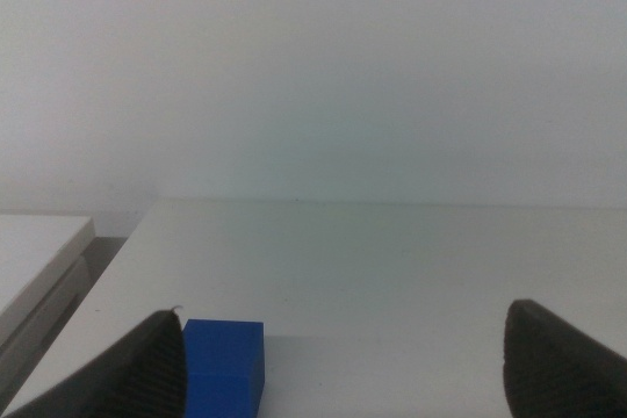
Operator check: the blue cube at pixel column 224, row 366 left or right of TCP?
left
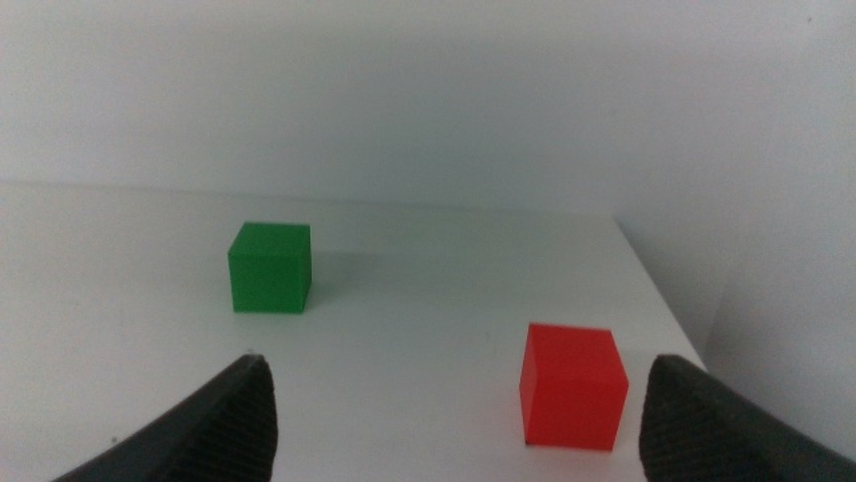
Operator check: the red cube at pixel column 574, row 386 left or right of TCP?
right
